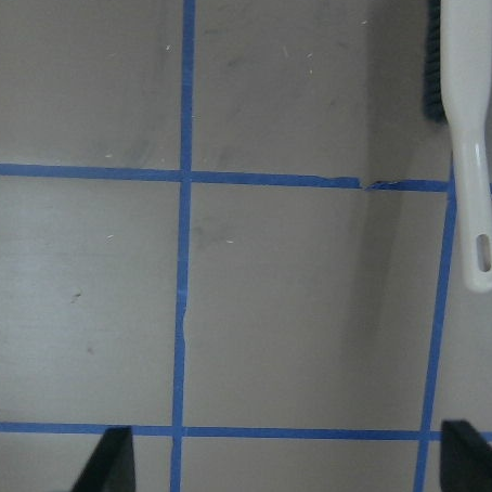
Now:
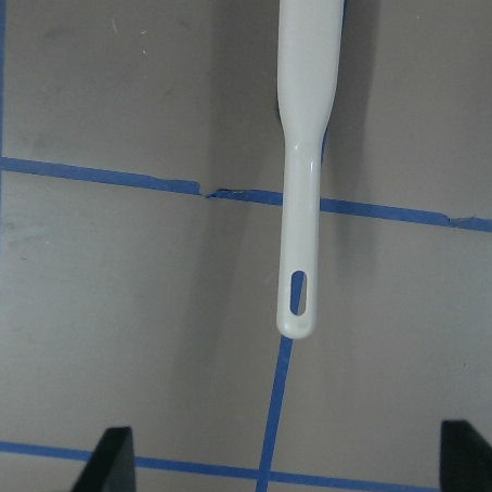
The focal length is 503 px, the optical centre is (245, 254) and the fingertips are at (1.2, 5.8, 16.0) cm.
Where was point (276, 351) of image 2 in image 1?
[431, 320]
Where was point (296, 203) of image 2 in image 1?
[470, 179]
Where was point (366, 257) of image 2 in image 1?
out of view
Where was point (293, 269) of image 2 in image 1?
[476, 233]
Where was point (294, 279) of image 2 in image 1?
[479, 241]
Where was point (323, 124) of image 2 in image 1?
[485, 113]
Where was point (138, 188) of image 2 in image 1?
[307, 187]
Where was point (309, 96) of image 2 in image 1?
[471, 91]
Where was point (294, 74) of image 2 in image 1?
[457, 75]
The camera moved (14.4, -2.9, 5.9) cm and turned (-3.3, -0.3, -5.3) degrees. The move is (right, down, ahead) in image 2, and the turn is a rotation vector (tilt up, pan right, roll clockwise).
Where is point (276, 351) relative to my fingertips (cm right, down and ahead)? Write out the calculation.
Same point in image 1: (431, 320)
Lens distortion: small
Corrected for the turn = (431, 320) rotated by (3.3, 0.3, 5.3) degrees = (427, 308)
Shift in x = 427 - 276 = 151 px
Pixels from centre = 427 - 245 = 182 px
Depth = (focal length · move right - pixels from centre · move ahead) / shift = (503 · 14.4 - 182 · 5.9) / 151 = (7243.2 - 1073.8) / 151 = 6169.4 / 151 = 40.9 cm
Right of the camera = (x - centre x) · depth / focal length = (276 - 245) · 40.9 / 503 = 2.5 cm
Down from the camera = (y - centre y) · depth / focal length = (351 - 254) · 40.9 / 503 = 7.9 cm
Offset = (right, down, depth) - fingertips = (2.5, 7.9, 40.9) - (1.2, 5.8, 16.0) = (1.3, 2.1, 24.9) cm
Would the fingertips close on that exact spot? no
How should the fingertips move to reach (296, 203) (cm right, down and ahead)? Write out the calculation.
Same point in image 1: (470, 179)
Lens distortion: small
Corrected for the turn = (470, 179) rotated by (3.3, 0.3, 5.3) degrees = (483, 171)
Shift in x = 483 - 296 = 187 px
Pixels from centre = 483 - 245 = 238 px
Depth = (focal length · move right - pixels from centre · move ahead) / shift = (503 · 14.4 - 238 · 5.9) / 187 = (7243.2 - 1404.2) / 187 = 5839 / 187 = 31.2 cm
Right of the camera = (x - centre x) · depth / focal length = (296 - 245) · 31.2 / 503 = 3.2 cm
Down from the camera = (y - centre y) · depth / focal length = (203 - 254) · 31.2 / 503 = -3.2 cm
Offset = (right, down, depth) - fingertips = (3.2, -3.2, 31.2) - (1.2, 5.8, 16.0) = (2.0, -9.0, 15.2) cm
Would the fingertips close on that exact spot? no
